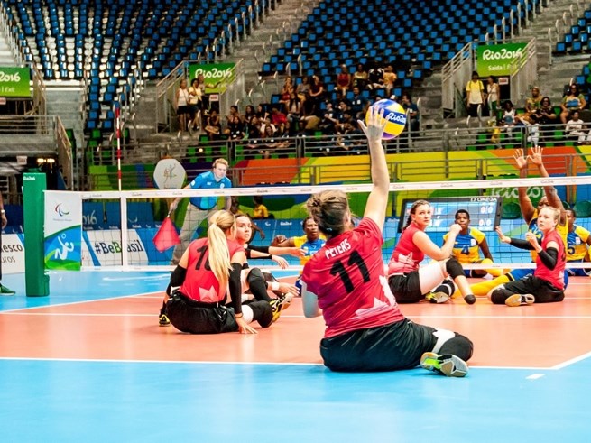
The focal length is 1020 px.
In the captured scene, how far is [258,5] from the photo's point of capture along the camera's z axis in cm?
3240

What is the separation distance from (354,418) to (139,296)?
8281mm

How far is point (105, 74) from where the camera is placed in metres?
30.0

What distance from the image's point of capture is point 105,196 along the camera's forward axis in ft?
43.9

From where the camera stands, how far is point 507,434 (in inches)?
168

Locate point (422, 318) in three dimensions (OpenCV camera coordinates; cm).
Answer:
(117, 89, 940)

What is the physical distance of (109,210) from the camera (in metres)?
22.4

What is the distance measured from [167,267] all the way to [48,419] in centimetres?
749

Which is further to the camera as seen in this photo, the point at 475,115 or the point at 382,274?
the point at 475,115

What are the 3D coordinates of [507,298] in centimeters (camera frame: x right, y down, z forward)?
(216, 78, 1041)

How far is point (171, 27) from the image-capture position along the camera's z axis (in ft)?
106

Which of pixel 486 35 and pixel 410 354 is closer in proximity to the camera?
pixel 410 354

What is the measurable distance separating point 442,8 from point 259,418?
25858 millimetres

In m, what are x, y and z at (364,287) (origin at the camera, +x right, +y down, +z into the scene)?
(0.40, 0.38, 5.90)

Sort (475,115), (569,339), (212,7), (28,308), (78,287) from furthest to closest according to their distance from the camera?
(212,7), (475,115), (78,287), (28,308), (569,339)

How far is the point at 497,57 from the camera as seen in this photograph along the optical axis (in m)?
25.1

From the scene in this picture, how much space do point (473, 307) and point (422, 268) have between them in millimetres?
1760

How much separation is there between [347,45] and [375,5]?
2.20 m

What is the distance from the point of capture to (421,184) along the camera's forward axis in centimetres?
1221

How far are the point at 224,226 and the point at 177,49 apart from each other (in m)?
23.8

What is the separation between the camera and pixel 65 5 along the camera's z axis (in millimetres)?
33045

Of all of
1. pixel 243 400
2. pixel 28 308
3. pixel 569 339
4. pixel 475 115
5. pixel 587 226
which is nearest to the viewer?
pixel 243 400

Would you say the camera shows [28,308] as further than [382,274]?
Yes
